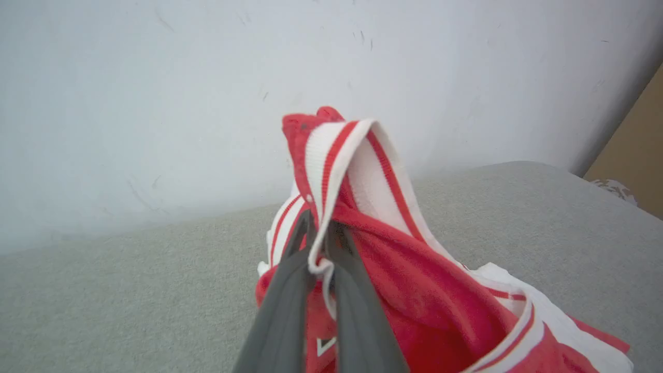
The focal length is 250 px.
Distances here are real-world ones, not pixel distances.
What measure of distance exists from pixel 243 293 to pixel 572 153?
1050 mm

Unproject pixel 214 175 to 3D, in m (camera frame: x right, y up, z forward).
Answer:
(-0.211, 0.041, 0.455)

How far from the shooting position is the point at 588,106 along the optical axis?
68.3 centimetres

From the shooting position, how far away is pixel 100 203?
16.47 inches

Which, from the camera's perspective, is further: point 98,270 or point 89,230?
point 89,230

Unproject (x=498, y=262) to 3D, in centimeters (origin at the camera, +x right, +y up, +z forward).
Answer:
(18.8, -7.2, 28.0)

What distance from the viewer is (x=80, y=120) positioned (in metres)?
0.34

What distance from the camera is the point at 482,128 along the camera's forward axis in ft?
1.96

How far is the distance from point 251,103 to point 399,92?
27.0 centimetres

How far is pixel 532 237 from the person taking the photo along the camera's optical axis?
1.042 feet

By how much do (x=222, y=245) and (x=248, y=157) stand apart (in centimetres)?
21.2

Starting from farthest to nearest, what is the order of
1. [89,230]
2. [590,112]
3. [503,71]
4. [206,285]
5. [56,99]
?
[590,112] > [503,71] > [89,230] > [56,99] > [206,285]

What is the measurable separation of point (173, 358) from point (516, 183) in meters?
0.53

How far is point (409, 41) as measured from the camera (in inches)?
16.78

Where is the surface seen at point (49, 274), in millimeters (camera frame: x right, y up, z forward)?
(-295, -80, 247)

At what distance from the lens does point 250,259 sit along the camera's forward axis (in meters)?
0.27

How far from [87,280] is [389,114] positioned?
50.4 cm

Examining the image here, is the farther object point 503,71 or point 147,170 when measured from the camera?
point 503,71

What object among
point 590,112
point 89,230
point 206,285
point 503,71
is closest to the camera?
point 206,285

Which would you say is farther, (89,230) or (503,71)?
(503,71)

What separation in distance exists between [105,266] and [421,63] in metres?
0.55

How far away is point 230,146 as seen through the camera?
1.428 feet

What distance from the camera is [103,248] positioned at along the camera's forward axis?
281 millimetres
